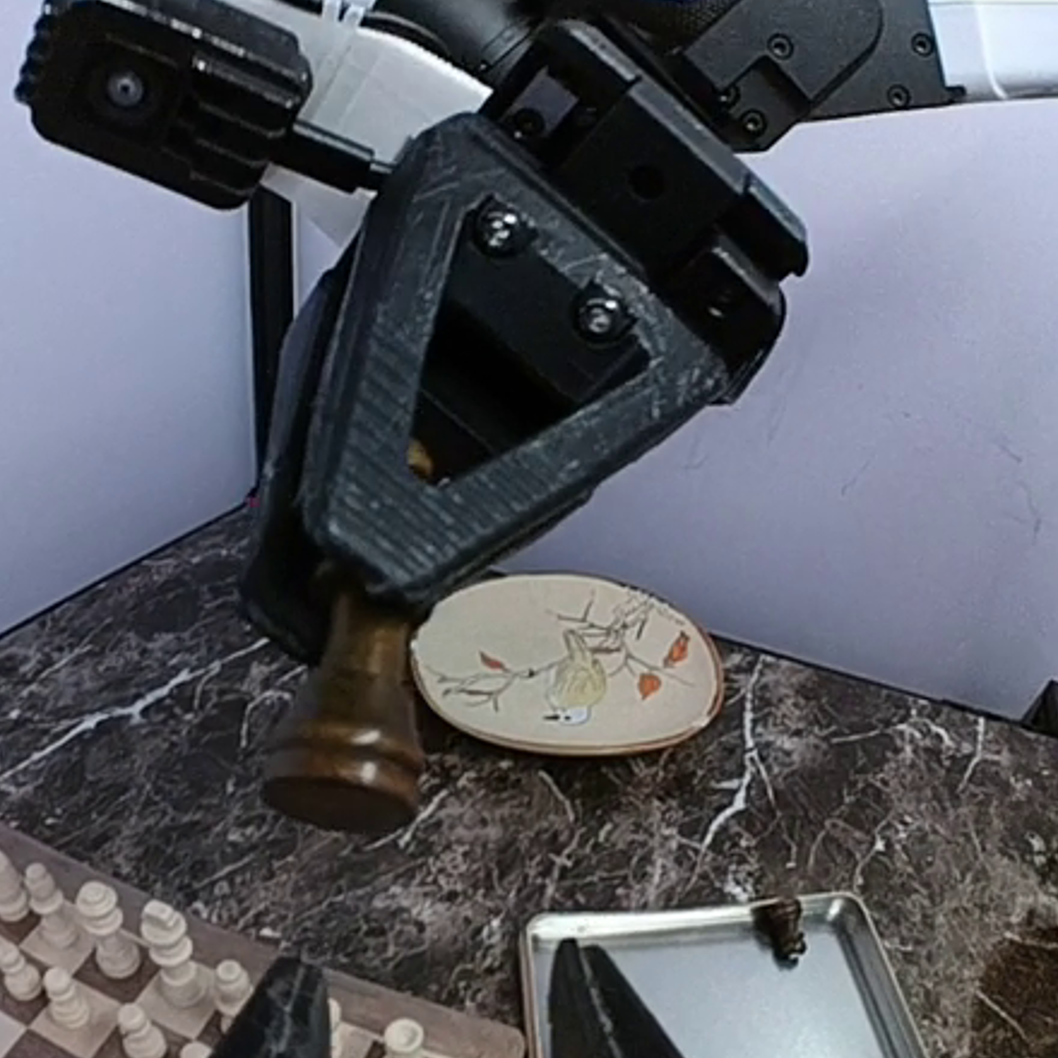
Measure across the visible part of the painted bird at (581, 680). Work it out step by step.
Actual size: about 3.6 cm
Opposite edges: (550, 673), (606, 687)
Size in pixels = sqrt((606 - 550)^2 + (687 - 673)^2) = 58 px
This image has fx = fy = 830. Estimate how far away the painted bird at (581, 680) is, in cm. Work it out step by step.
Distance = focal length * actual size / size in pixels = 830 * 3.6 / 58 = 51.5 cm
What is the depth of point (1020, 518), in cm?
48.4
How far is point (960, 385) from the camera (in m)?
0.477
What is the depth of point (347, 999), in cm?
28.9
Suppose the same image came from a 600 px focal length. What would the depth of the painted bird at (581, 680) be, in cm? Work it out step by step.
Distance = focal length * actual size / size in pixels = 600 * 3.6 / 58 = 37.2 cm
